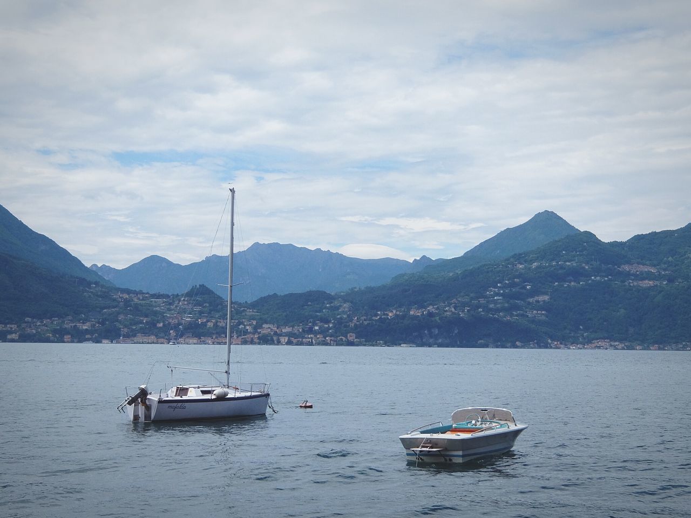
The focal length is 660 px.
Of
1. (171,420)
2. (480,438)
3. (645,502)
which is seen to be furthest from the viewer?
(171,420)

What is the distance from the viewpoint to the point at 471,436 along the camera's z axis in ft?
121

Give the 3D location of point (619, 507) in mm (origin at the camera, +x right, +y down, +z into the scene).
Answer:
(12026, 10912, 29125)

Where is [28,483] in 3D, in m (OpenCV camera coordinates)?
(-15.31, 10.85, 32.09)

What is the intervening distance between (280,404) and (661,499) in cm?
4461

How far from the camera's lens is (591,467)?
37.3m

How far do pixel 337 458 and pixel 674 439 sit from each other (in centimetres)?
2553

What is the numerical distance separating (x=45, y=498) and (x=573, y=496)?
78.7ft

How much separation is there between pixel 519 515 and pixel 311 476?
11176 mm

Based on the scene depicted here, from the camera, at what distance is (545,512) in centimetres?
2828

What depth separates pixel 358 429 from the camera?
51.5 m

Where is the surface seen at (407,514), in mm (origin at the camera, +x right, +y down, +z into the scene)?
(2619, 10739, 27875)

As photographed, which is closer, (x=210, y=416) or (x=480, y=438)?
(x=480, y=438)

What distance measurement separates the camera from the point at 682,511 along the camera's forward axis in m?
28.5

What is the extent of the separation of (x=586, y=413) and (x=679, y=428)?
10.6m

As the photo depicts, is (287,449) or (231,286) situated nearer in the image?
(287,449)

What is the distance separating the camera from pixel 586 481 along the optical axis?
111ft

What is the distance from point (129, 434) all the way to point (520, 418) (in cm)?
3291

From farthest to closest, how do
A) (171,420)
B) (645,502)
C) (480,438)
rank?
1. (171,420)
2. (480,438)
3. (645,502)

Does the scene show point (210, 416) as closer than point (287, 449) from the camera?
No

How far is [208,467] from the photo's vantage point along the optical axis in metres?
36.8

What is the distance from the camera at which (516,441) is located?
147ft

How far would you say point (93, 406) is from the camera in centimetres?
6700
